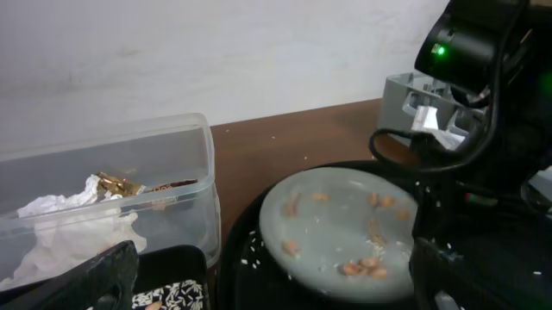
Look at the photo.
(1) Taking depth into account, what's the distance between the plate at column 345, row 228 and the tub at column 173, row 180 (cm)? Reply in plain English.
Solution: Best guess: 26.6 cm.
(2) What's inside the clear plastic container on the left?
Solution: There's crumpled white tissue in it, along with some shiny gold-brown wrapper-like pieces.
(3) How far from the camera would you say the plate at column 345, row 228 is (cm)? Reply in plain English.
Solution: The camera is 31.9 cm from the plate at column 345, row 228.
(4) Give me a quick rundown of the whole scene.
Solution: A brown surface against a plain white wall holds a clear plastic container, a pale round plate and a black tray of small light-coloured grains. Black robotic hardware with a green light and a cable is on the right, in front of a grey bin. Gripper parts show at the bottom edge.
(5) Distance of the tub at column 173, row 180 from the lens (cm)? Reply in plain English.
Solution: Depth: 43.1 cm.
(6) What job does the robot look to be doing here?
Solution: Probably sorting or clearing small food-like bits
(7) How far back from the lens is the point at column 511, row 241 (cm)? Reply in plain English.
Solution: 30.1 cm, roughly.
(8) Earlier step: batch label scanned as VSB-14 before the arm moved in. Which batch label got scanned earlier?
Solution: The batch label scanned was VSB-14.
